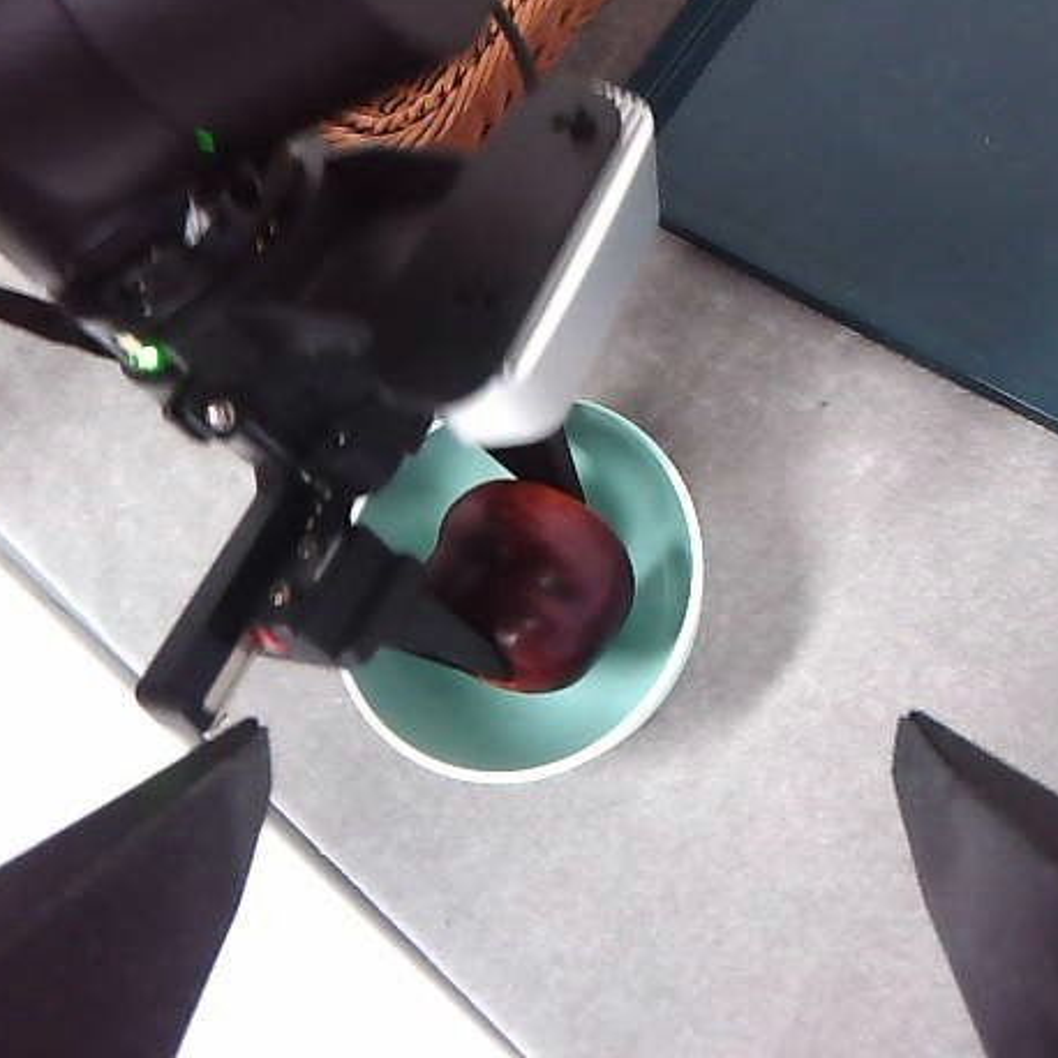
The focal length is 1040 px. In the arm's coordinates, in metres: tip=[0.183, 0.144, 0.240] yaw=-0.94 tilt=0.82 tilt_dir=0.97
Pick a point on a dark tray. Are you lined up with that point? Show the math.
Dark tray: pixel (1017, 162)
Going straight down, the gripper lands at: (823, 860)
Gap right in the image ≈ 0.085 m
Gap up in the image ≈ 0.225 m
Image right, in the arm's axes = (cos(yaw), sin(yaw)) = (cos(-0.94), sin(-0.94)) = (0.590, -0.808)
Image up, in the arm's axes = (-sin(yaw), cos(yaw)) = (0.808, 0.590)
Move = gap right · image right + gap up · image up = 0.085 · (0.590, -0.808) + 0.225 · (0.808, 0.590) = (0.232, 0.064) m
New position = tip + move = (0.183, 0.144) + (0.232, 0.064) = (0.415, 0.208) m
Length of the move = √(0.232² + 0.064²) = 0.241 m
Lined up (within 0.02 m)? 0.241 ≥ 0.02, so no
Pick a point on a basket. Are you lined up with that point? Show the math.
Basket: pixel (458, 100)
Going straight down, the gripper lands at: (823, 860)
Gap right in the image ≈ -0.096 m
Gap up in the image ≈ 0.250 m
Image right, in the arm's axes = (cos(yaw), sin(yaw)) = (cos(-0.94), sin(-0.94)) = (0.590, -0.808)
Image up, in the arm's axes = (-sin(yaw), cos(yaw)) = (0.808, 0.590)
Move = gap right · image right + gap up · image up = -0.096 · (0.590, -0.808) + 0.250 · (0.808, 0.590) = (0.145, 0.225) m
New position = tip + move = (0.183, 0.144) + (0.145, 0.225) = (0.328, 0.369) m
Length of the move = √(0.145² + 0.225²) = 0.268 m
Lined up (within 0.02 m)? 0.268 ≥ 0.02, so no
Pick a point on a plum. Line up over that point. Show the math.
Plum: pixel (530, 567)
Going straight down, the gripper lands at: (823, 860)
Gap right in the image ≈ -0.061 m
Gap up in the image ≈ 0.071 m
Image right, in the arm's axes = (cos(yaw), sin(yaw)) = (cos(-0.94), sin(-0.94)) = (0.590, -0.808)
Image up, in the arm's axes = (-sin(yaw), cos(yaw)) = (0.808, 0.590)
Move = gap right · image right + gap up · image up = -0.061 · (0.590, -0.808) + 0.071 · (0.808, 0.590) = (0.021, 0.091) m
New position = tip + move = (0.183, 0.144) + (0.021, 0.091) = (0.204, 0.235) m
Length of the move = √(0.021² + 0.091²) = 0.093 m
Lined up to begin with (within 0.02 m)? 0.093 ≥ 0.02, so no
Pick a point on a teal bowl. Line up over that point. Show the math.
Teal bowl: pixel (463, 728)
Going straight down, the gripper lands at: (823, 860)
Gap right in the image ≈ -0.099 m
Gap up in the image ≈ 0.036 m
Image right, in the arm's axes = (cos(yaw), sin(yaw)) = (cos(-0.94), sin(-0.94)) = (0.590, -0.808)
Image up, in the arm's axes = (-sin(yaw), cos(yaw)) = (0.808, 0.590)
Move = gap right · image right + gap up · image up = -0.099 · (0.590, -0.808) + 0.036 · (0.808, 0.590) = (-0.029, 0.101) m
New position = tip + move = (0.183, 0.144) + (-0.029, 0.101) = (0.154, 0.245) m
Length of the move = √((-0.029)² + 0.101²) = 0.105 m
Lined up to begin with (within 0.02 m)? 0.105 ≥ 0.02, so no
